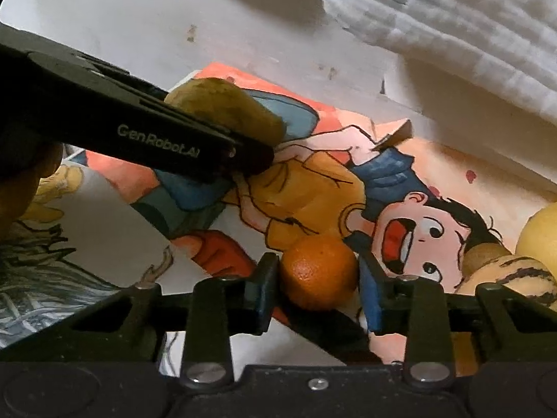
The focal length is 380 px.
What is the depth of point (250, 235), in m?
0.189
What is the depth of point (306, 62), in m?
0.268
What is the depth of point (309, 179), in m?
0.222
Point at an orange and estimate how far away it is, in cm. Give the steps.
Pixel: (318, 269)
Endpoints: (319, 234), (319, 310)
Apparent size = 310 - 234 = 76 px
Physical size ≈ 2.9 cm
Distance = focal length · physical size / apparent size = 380 · 2.9 / 76 = 14.5 cm
